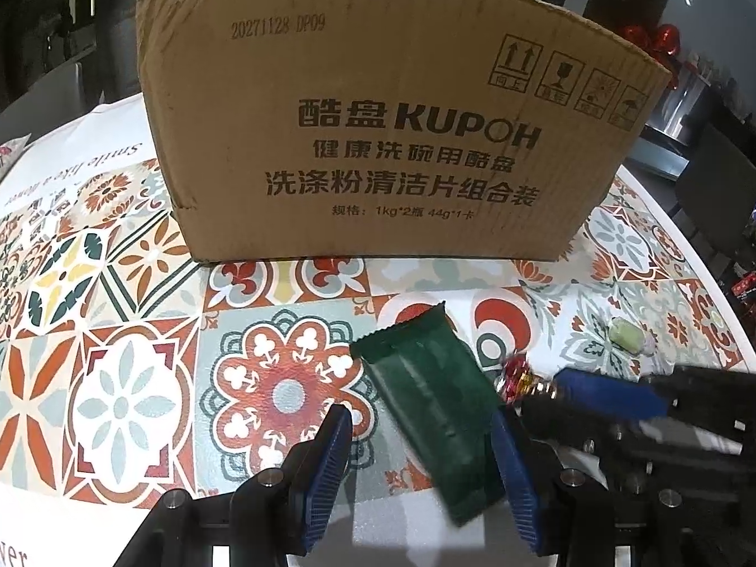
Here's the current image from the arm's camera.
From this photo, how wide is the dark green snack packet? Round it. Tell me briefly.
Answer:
About 0.04 m, judging by the image.
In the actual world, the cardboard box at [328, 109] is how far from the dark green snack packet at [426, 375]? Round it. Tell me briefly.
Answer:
That's roughly 0.12 m.
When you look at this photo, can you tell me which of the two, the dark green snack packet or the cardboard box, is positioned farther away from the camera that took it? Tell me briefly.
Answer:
I think the dark green snack packet.
